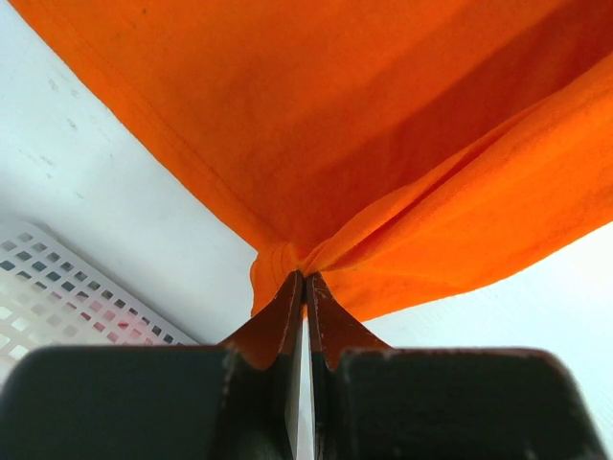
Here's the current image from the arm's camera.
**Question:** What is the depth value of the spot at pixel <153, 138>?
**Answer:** 0.212 metres

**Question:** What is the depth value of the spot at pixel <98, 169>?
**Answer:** 0.232 metres

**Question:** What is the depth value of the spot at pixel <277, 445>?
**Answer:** 0.065 metres

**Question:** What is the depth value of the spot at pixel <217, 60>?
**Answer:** 0.185 metres

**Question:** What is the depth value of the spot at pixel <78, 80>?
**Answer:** 0.204 metres

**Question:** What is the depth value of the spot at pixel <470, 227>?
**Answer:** 0.185 metres

